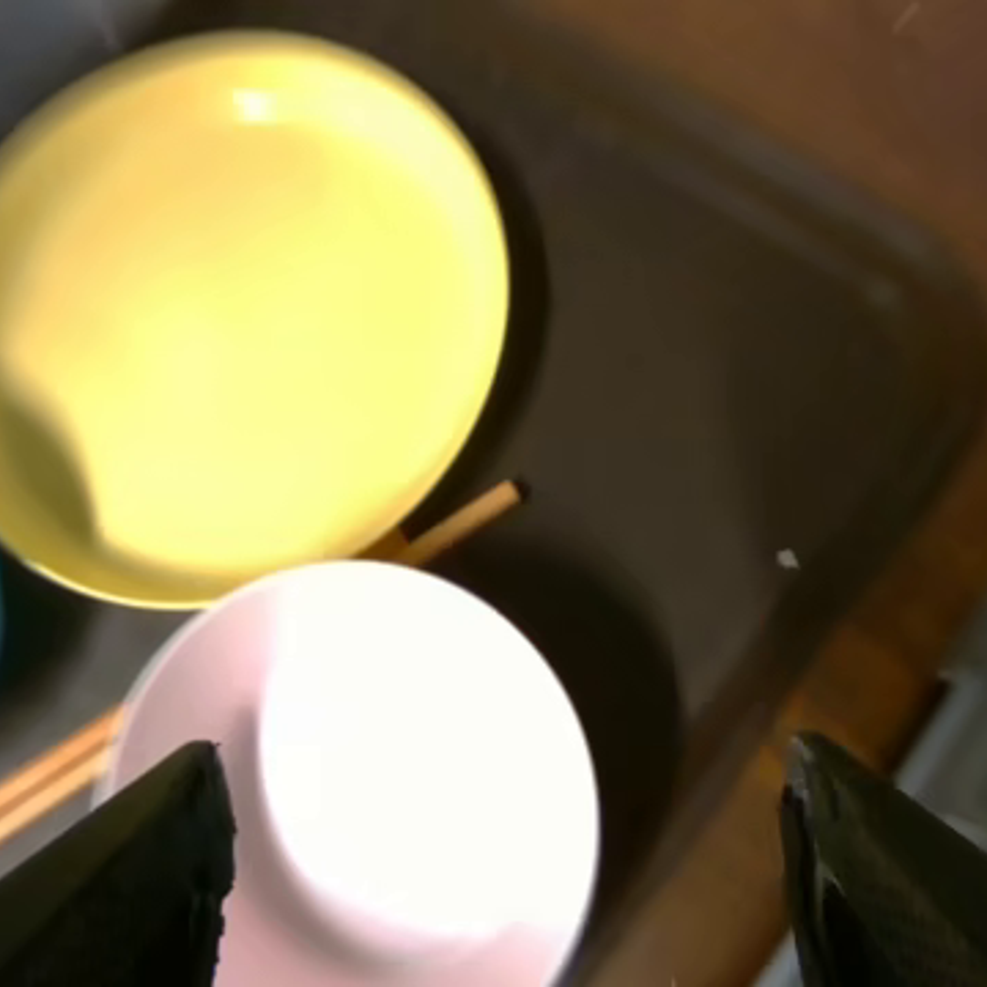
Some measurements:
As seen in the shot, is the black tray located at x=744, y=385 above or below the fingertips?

Above

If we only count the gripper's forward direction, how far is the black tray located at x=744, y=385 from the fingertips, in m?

0.178 m

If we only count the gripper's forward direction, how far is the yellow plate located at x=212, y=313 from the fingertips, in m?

0.209 m

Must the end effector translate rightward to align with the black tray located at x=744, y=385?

Yes

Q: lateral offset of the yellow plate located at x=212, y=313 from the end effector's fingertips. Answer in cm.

Left by 8.9 cm

